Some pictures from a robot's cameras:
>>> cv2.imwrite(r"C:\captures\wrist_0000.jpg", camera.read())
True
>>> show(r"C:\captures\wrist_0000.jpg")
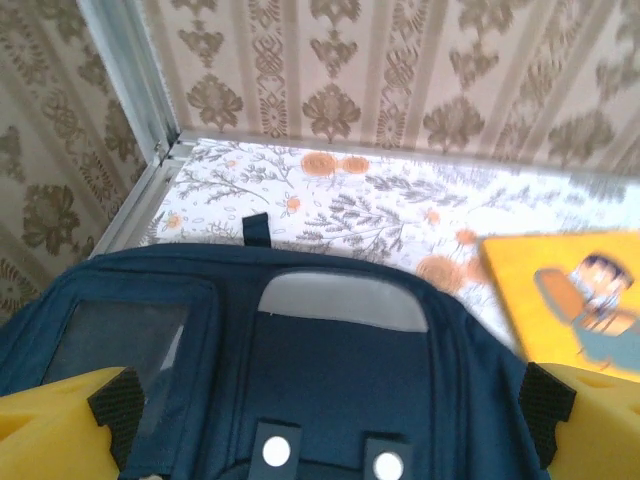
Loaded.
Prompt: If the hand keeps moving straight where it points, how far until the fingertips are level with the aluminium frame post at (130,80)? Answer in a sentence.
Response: The remaining forward travel before the fingers are even with the aluminium frame post at (130,80) is 0.391 m.

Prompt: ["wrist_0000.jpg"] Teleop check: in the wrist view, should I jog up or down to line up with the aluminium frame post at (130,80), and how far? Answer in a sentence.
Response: The up/down offset of the aluminium frame post at (130,80) from the tool axis, in the tool frame, is 0.045 m up.

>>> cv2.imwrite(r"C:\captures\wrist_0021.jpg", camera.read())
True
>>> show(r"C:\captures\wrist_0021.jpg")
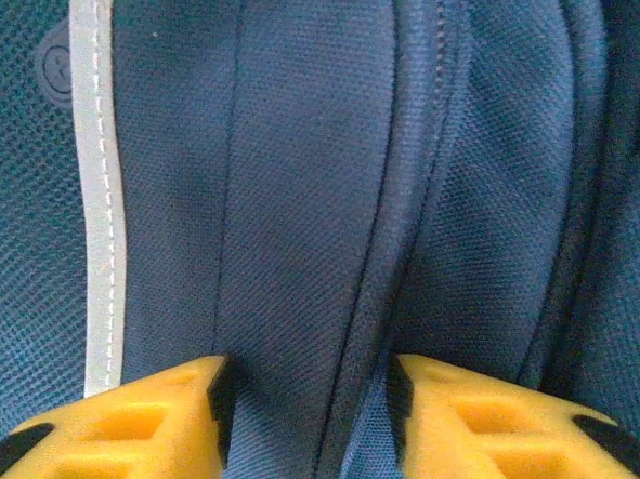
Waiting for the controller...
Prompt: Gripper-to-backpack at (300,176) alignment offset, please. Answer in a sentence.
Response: For the TCP to aim directly at the backpack at (300,176), the required in-plane correction is 0.002 m to the left and 0.043 m up.

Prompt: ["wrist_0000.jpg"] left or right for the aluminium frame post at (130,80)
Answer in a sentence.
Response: In the photo, the aluminium frame post at (130,80) is found to the left of the gripper.

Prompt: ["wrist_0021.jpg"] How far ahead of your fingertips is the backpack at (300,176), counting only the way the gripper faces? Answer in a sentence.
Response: In the gripper's forward direction, the gap from the tips to the backpack at (300,176) measures 0.009 m.

